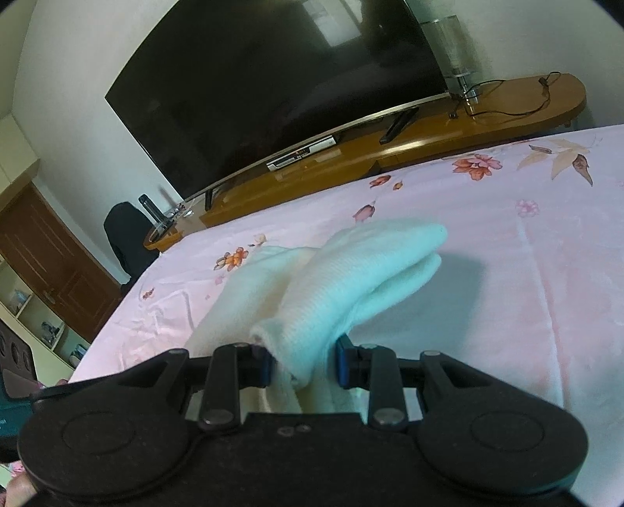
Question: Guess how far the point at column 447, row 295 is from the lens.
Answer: 9.0 inches.

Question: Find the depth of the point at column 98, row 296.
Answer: 107.4 inches.

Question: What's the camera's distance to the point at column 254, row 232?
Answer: 19.9 inches.

